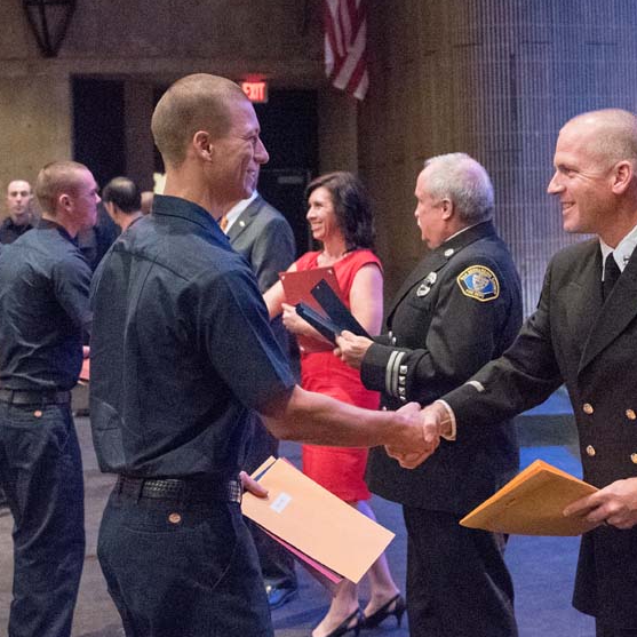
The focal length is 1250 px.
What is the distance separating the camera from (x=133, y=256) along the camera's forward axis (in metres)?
2.40

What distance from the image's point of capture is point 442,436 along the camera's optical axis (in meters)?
3.02

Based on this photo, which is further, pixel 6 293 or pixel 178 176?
pixel 6 293

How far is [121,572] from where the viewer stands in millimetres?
2374

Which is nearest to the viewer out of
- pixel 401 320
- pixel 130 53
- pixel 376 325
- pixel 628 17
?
pixel 401 320

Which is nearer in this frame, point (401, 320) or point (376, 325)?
point (401, 320)

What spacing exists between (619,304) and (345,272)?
2.15 m

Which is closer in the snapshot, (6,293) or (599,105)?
(6,293)

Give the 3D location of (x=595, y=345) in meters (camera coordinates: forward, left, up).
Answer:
(2.54, -0.56, -0.06)

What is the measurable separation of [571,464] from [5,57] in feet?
20.8

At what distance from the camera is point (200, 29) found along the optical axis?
10996 millimetres

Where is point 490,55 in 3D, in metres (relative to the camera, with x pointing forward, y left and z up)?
(8.66, -1.20, 1.84)

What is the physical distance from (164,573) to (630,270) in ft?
3.61

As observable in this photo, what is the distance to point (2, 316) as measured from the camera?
415 cm

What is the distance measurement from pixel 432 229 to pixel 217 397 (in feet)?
4.90

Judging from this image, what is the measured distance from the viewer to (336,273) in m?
4.62

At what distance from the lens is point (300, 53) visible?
11.2m

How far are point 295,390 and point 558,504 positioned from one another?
55 centimetres

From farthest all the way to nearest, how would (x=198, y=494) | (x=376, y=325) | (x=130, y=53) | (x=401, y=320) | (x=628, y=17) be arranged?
(x=130, y=53) → (x=628, y=17) → (x=376, y=325) → (x=401, y=320) → (x=198, y=494)

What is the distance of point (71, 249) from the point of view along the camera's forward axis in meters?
4.11

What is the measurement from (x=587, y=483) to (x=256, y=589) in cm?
67

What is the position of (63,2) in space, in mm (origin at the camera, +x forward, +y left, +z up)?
(10691, 2188, 2708)

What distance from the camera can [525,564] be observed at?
17.9 ft
